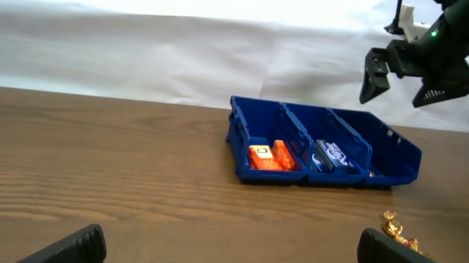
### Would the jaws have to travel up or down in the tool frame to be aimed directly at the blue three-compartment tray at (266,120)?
down

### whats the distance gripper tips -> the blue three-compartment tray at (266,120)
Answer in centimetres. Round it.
43 centimetres

